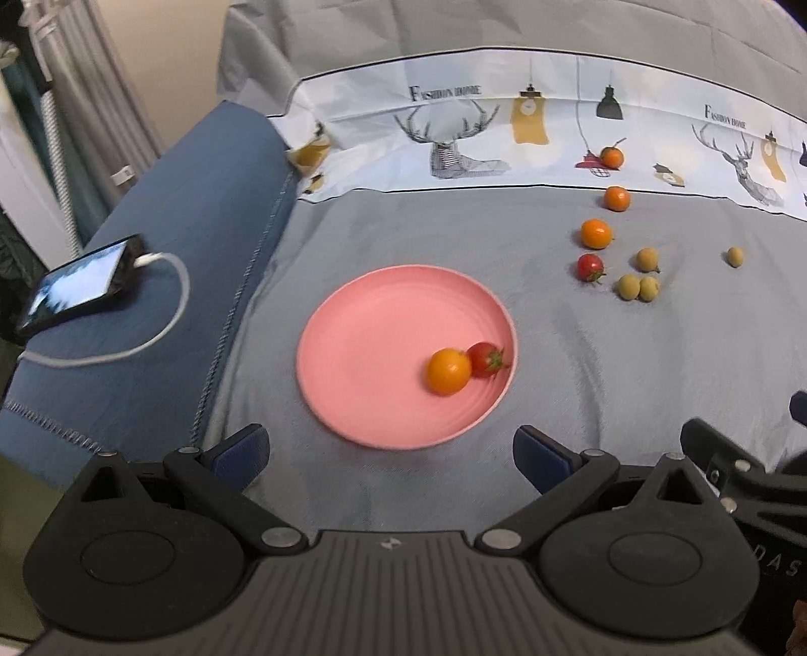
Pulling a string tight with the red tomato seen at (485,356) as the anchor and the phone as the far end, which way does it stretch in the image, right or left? Left
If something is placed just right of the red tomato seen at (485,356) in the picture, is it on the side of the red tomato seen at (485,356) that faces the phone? No
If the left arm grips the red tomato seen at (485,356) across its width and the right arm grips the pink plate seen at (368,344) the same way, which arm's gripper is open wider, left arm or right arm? Right arm
